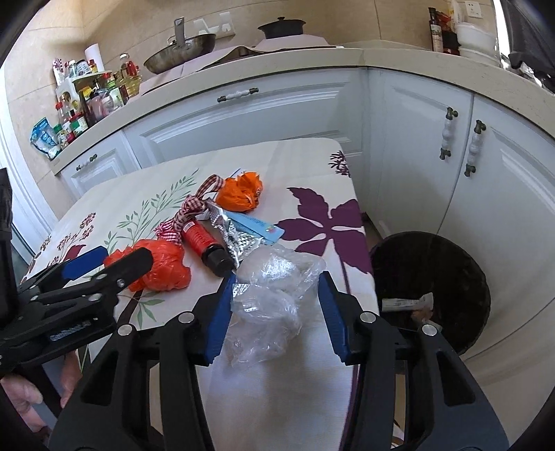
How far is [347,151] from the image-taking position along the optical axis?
2.347 ft

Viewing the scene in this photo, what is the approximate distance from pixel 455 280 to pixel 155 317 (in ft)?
1.707

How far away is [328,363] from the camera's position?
4.32 inches

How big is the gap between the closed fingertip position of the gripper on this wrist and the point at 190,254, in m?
0.113

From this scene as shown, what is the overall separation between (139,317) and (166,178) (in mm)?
279

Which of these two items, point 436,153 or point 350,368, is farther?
point 436,153

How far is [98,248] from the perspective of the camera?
0.159 m

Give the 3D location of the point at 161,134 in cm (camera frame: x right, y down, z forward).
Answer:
(-36.9, -28.1, 55.8)

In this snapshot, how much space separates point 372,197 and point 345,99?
1.372 feet

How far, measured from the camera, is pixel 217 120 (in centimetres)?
56.9

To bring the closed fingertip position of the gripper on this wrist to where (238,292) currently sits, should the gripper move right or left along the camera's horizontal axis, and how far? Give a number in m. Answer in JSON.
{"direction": "left", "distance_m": 0.022}

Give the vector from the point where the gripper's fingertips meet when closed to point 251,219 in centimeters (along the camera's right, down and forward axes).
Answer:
(-2.7, -4.1, 7.9)

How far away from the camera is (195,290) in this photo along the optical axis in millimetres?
168

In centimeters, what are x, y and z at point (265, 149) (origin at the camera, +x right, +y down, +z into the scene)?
(-2.3, -13.1, 35.9)

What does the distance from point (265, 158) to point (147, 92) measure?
0.517 meters

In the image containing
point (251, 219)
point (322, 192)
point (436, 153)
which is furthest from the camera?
point (436, 153)

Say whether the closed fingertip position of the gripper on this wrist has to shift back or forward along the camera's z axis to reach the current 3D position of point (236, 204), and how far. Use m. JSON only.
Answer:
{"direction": "forward", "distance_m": 0.080}

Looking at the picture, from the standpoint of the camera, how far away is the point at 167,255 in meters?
0.151

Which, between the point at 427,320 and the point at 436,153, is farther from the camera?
the point at 436,153

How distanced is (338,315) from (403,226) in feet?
2.223

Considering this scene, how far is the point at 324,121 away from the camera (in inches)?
24.72

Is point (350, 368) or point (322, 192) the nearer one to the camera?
point (350, 368)

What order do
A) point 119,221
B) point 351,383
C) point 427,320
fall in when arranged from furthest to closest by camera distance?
point 427,320 → point 119,221 → point 351,383

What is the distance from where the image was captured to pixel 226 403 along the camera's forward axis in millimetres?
97

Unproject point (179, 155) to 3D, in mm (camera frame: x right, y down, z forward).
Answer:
(-321, -221, 616)

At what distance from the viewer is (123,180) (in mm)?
435

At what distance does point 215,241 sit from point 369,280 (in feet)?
0.429
